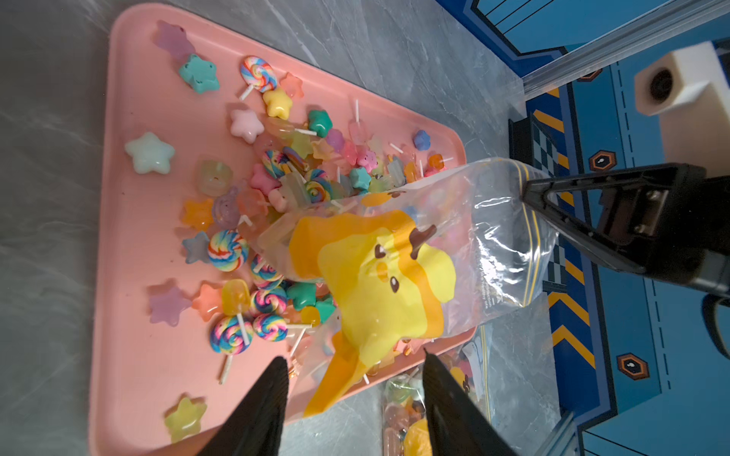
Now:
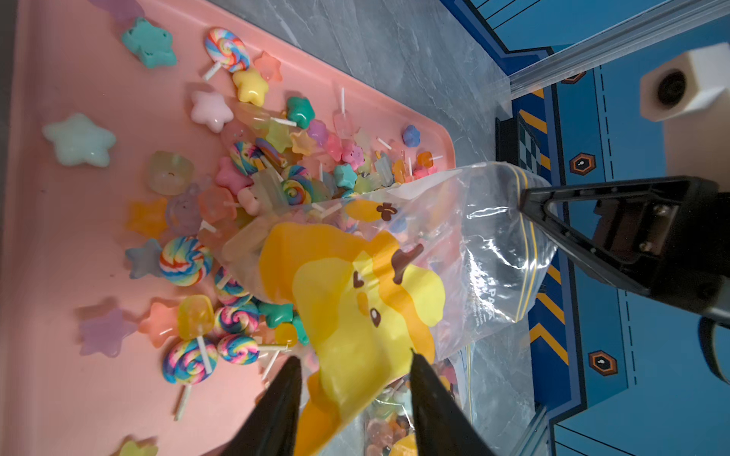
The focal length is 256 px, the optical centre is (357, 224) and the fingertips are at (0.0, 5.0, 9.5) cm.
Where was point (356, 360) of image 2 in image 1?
[375, 318]
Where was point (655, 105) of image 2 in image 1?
[648, 100]
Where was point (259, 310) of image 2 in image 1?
[287, 294]
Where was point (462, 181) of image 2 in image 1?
[469, 175]
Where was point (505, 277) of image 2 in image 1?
[511, 262]
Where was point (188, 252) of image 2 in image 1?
[229, 243]
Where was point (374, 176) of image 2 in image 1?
[387, 178]
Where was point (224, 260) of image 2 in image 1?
[259, 249]
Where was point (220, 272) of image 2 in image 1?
[255, 259]
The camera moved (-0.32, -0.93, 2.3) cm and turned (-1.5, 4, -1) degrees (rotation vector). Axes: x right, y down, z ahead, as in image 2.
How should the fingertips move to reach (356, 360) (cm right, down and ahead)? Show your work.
Same point in image 1: (375, 318)
Lens distortion: small
Corrected for the turn = (375, 318) rotated by (1.5, -4, 1) degrees = (355, 310)
Parallax in y = 310 − 360 = -50 px
Pixels from centre = 310 − 224 = 86 px
Depth = (focal length × move down − pixels from centre × move ahead) / parallax = (256 × (-0.93) − 86 × 2.3) / (-50) = (-238.08 − 197.8) / (-50) = -435.88 / (-50) = 8.7 cm
Right of the camera ≈ 0.0 cm
Down from the camera ≈ 4.4 cm
From the fingertips = (right, down, depth) − fingertips = (0.0, 4.4, 8.7) − (0.0, 5.0, 9.5) = (0.0, -0.6, -0.8) cm
Between the fingers? yes
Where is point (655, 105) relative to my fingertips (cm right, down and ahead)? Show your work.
Same point in image 1: (648, 100)
Lens distortion: small
Corrected for the turn = (648, 100) rotated by (1.5, -4, 1) degrees = (615, 106)
Parallax in x = 615 − 655 = -40 px
Pixels from centre = 615 − 357 = 258 px
Depth = (focal length × move right − pixels from centre × move ahead) / parallax = (256 × (-0.32) − 258 × 2.3) / (-40) = (-81.92 − 593.4) / (-40) = -675.32 / (-40) = 16.9 cm
Right of the camera ≈ 19.7 cm
Down from the camera ≈ -7.4 cm
From the fingertips = (right, down, depth) − fingertips = (19.7, -7.4, 16.9) − (0.0, 5.0, 9.5) = (19.7, -12.4, 7.4) cm
Between the fingers? no
